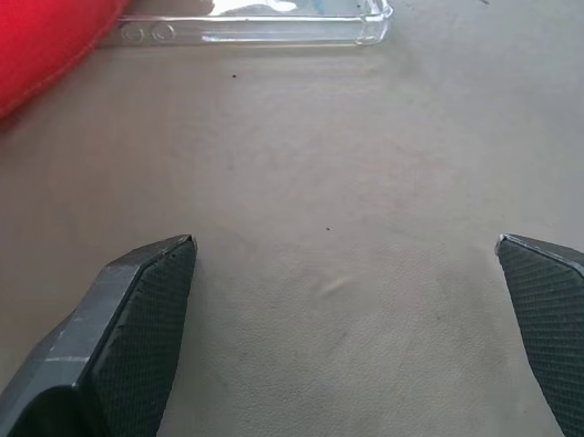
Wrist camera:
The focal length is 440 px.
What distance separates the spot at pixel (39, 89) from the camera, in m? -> 0.124 m.
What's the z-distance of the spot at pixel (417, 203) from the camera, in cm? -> 12.0 cm.
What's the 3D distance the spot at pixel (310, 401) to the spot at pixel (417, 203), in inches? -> 2.4 in.
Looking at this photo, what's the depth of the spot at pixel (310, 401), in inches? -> 3.5 in.
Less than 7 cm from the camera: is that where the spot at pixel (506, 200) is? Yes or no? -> No.
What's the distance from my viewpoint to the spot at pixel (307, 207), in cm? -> 11.6 cm.
